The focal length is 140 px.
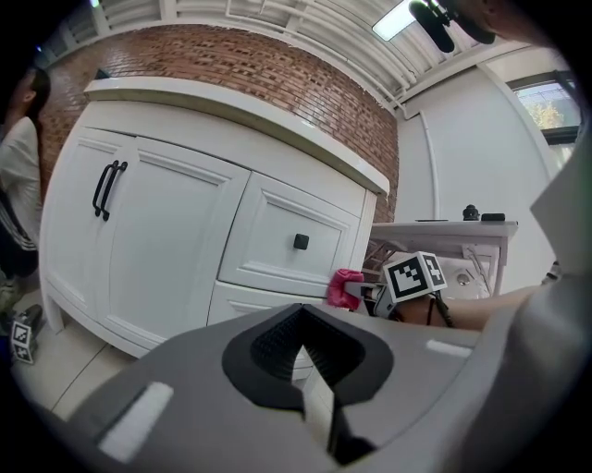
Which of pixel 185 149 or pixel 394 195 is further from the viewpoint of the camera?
pixel 394 195

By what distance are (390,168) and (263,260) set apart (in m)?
1.53

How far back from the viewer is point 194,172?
22.1 centimetres

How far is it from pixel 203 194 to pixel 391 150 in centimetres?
176.0

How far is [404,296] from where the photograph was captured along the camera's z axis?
0.17 metres

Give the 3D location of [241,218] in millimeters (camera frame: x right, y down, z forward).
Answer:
(-106, -33, 255)

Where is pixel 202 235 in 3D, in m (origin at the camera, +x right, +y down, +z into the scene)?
(-0.177, -0.002, 0.230)

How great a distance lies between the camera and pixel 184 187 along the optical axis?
21.6cm

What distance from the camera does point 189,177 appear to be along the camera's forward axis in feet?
0.71

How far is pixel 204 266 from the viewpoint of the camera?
0.758 feet

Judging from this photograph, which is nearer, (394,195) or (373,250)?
(373,250)

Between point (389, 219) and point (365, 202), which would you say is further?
point (389, 219)

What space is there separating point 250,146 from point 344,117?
3.918ft

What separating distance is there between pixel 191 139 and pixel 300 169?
24.7 centimetres

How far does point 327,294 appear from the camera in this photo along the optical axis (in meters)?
0.32

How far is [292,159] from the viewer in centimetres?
29.2

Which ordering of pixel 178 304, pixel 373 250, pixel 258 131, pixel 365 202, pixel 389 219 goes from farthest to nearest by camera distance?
pixel 389 219, pixel 373 250, pixel 365 202, pixel 258 131, pixel 178 304

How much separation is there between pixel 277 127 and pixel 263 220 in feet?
0.66

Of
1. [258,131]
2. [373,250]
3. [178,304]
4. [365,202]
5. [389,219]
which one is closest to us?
[178,304]

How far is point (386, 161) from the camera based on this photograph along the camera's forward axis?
1.14m

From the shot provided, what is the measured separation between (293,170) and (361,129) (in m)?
1.24

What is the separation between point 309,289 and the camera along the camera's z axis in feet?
1.01

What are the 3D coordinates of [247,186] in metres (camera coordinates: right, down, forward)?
(-0.099, -0.098, 0.257)
